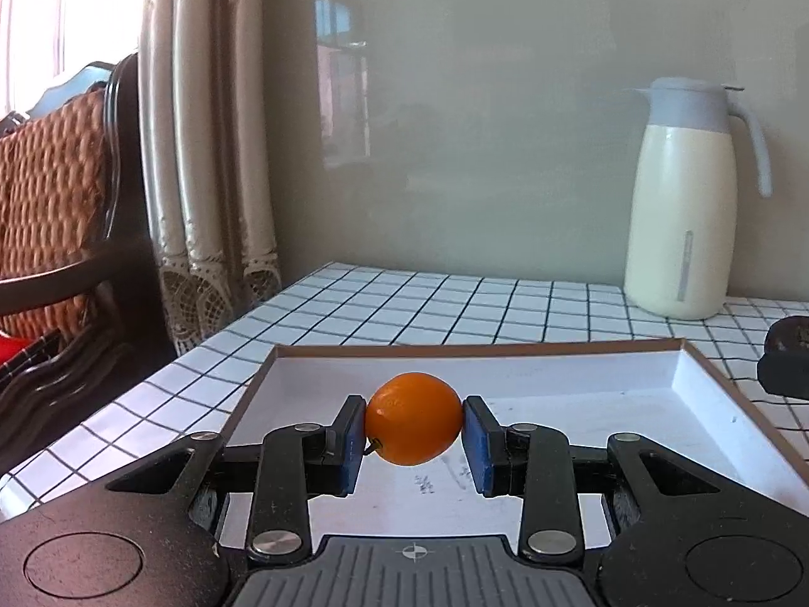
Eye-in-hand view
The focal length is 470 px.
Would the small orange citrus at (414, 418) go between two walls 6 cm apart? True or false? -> True
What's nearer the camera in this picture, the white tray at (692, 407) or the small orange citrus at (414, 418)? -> The small orange citrus
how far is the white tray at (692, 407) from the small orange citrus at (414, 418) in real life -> 284 mm
